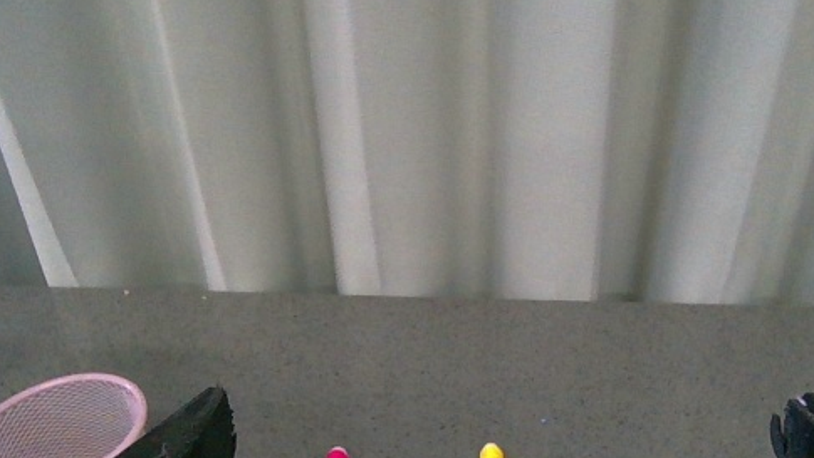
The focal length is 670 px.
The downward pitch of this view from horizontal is 27°.
